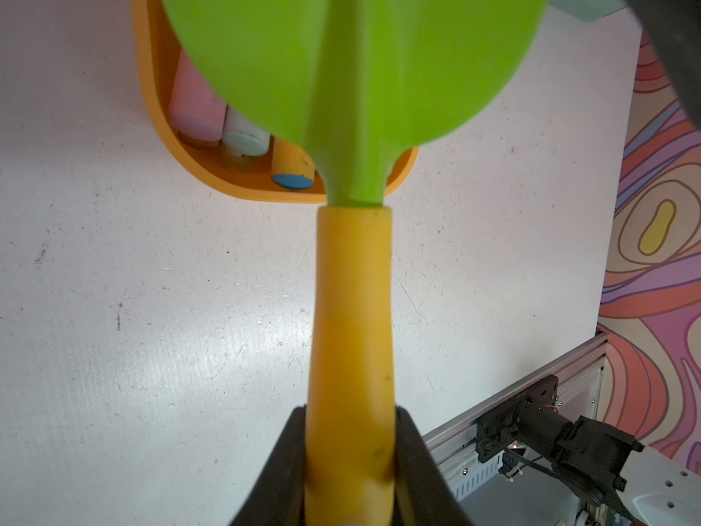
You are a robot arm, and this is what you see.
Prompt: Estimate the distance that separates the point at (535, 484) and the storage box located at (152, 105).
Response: Somewhere around 0.756 metres.

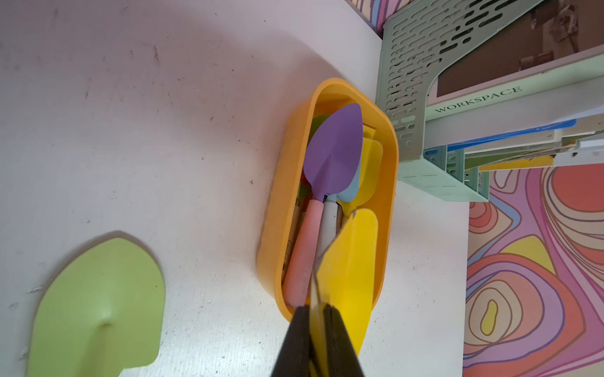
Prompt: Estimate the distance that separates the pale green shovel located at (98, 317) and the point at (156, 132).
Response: Somewhere around 0.141 metres.

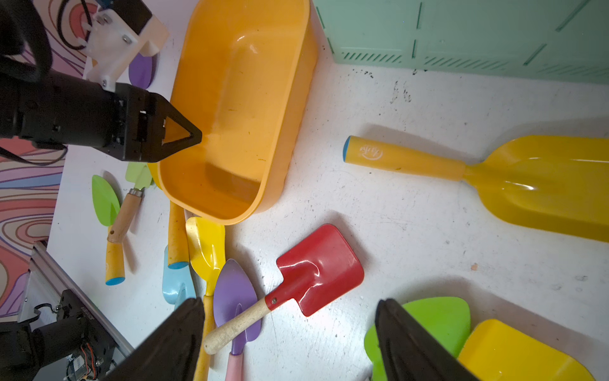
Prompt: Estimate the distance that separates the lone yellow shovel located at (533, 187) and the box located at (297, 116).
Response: Somewhere around 0.216 metres.

